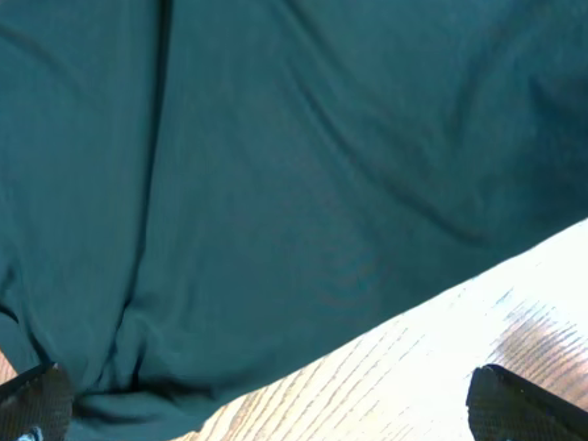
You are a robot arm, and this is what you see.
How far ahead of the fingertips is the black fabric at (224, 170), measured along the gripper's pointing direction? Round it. Approximately 22 cm.
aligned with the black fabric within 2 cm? No.
